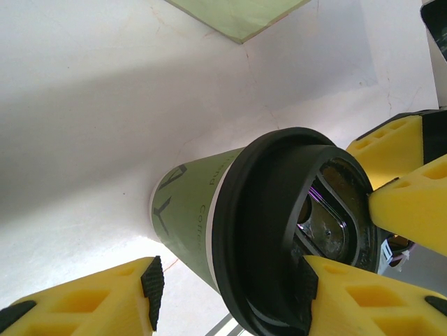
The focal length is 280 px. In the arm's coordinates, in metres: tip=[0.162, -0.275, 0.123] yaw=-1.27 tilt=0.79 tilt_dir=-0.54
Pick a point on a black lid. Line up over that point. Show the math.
Black lid: pixel (279, 224)
Spot straight below the gripper: (228, 270)
Offset right in the picture ≈ 0.010 m
Offset up in the picture ≈ 0.017 m
Picture right, in the arm's axes = (cos(yaw), sin(yaw)) = (cos(-1.27), sin(-1.27)) = (0.296, -0.955)
Picture up, in the arm's axes = (-sin(yaw), cos(yaw)) = (0.955, 0.296)
Move = offset right · picture right + offset up · picture up = 0.010 · (0.296, -0.955) + 0.017 · (0.955, 0.296) = (0.019, -0.005) m
Goal = tip + move = (0.162, -0.275) + (0.019, -0.005) = (0.181, -0.280) m
Distance to move = √(0.019² + (-0.005)²) = 0.01965 m
Lined up to begin with (within 0.02 m)? 0.01965 < 0.02, so yes
